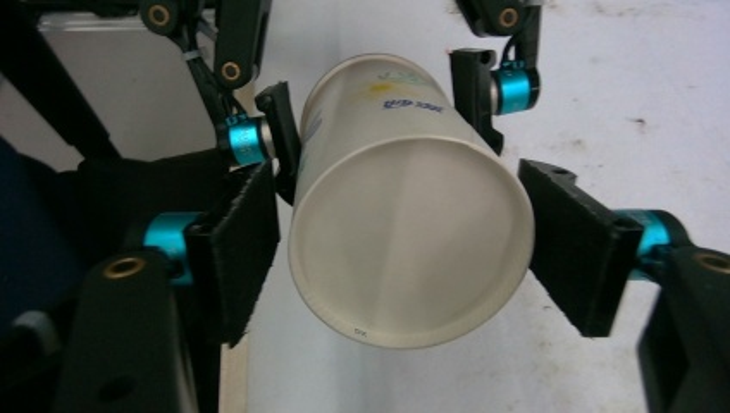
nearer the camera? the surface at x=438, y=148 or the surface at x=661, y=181 The surface at x=438, y=148
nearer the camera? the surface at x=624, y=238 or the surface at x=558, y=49 The surface at x=624, y=238
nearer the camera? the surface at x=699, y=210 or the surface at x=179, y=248 The surface at x=179, y=248
